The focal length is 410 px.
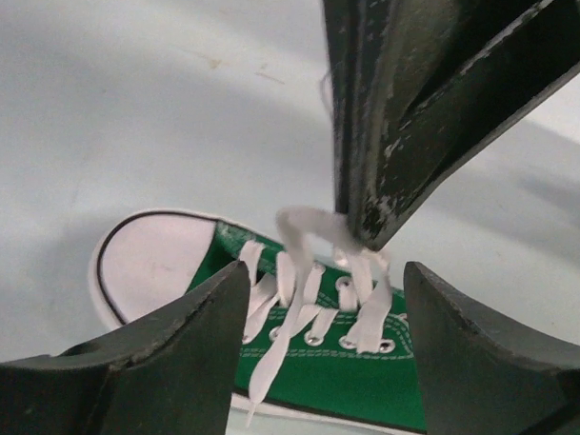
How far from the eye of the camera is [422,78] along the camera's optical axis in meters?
0.098

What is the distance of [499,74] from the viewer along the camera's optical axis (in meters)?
0.107

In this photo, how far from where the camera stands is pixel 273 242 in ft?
0.765

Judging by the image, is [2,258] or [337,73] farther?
[2,258]

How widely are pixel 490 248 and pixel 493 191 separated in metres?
0.055

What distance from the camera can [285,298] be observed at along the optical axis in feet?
0.660

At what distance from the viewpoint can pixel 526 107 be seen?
0.104 meters

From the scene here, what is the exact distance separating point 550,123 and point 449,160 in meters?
0.341

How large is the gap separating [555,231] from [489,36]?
281mm

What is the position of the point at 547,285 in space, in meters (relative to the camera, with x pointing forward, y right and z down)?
(0.289, 0.194, 0.051)

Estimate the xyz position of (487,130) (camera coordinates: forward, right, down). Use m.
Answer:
(0.108, 0.054, -0.024)

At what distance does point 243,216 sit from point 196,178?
4.3 centimetres

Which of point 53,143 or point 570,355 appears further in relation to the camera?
point 53,143

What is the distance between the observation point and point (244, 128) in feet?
1.032

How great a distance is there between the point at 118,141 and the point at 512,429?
0.291 metres

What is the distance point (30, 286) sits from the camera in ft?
0.793

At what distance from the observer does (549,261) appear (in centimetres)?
30.0

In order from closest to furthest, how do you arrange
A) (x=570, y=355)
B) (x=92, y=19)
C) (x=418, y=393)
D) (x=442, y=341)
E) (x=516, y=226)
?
(x=570, y=355)
(x=442, y=341)
(x=418, y=393)
(x=516, y=226)
(x=92, y=19)

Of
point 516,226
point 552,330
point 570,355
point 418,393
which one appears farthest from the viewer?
point 516,226

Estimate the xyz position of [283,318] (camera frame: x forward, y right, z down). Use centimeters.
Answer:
(19.9, -0.3, 4.9)

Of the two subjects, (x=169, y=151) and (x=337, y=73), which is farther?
(x=169, y=151)

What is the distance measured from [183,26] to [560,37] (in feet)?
1.052

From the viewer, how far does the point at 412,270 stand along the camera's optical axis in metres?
0.130
